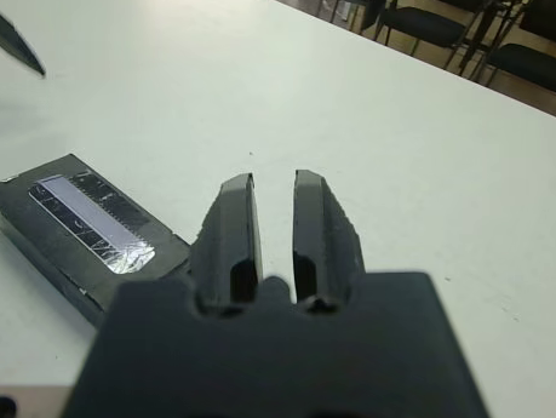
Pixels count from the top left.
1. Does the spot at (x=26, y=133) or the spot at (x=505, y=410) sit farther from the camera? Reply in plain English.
Of the spot at (x=26, y=133) and the spot at (x=505, y=410), the one with the larger depth is the spot at (x=26, y=133).
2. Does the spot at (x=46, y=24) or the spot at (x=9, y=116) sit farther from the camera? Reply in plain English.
Of the spot at (x=46, y=24) and the spot at (x=9, y=116), the one with the larger depth is the spot at (x=46, y=24).
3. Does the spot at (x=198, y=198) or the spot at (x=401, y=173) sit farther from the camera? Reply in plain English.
Of the spot at (x=198, y=198) and the spot at (x=401, y=173), the one with the larger depth is the spot at (x=401, y=173).
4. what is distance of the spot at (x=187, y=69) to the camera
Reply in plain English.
The distance from the camera to the spot at (x=187, y=69) is 0.419 metres.
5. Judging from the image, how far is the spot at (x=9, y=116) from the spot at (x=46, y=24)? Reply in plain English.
A string stretched from the spot at (x=9, y=116) to the spot at (x=46, y=24) would measure 0.216 metres.
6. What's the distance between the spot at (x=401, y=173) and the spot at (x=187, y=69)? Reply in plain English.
Taking depth into account, the spot at (x=401, y=173) and the spot at (x=187, y=69) are 0.271 metres apart.
